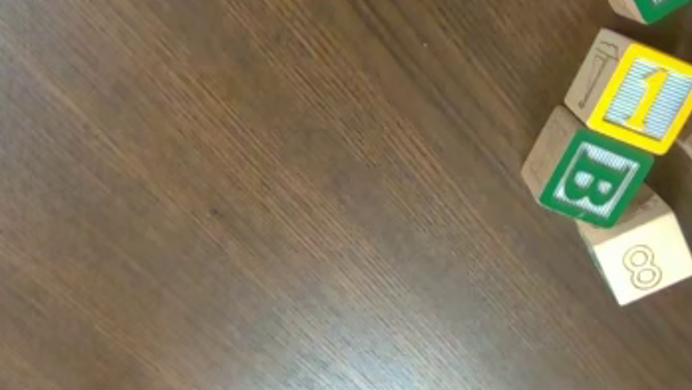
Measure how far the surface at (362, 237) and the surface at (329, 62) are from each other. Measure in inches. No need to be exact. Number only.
3
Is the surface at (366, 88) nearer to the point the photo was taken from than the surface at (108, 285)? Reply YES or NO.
YES
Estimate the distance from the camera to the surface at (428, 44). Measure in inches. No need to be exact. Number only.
9
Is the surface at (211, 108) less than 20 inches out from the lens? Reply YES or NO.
YES
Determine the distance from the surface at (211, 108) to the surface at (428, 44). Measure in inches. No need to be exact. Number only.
3
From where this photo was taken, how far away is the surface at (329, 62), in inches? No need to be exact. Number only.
10
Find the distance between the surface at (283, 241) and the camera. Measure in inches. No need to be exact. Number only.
11
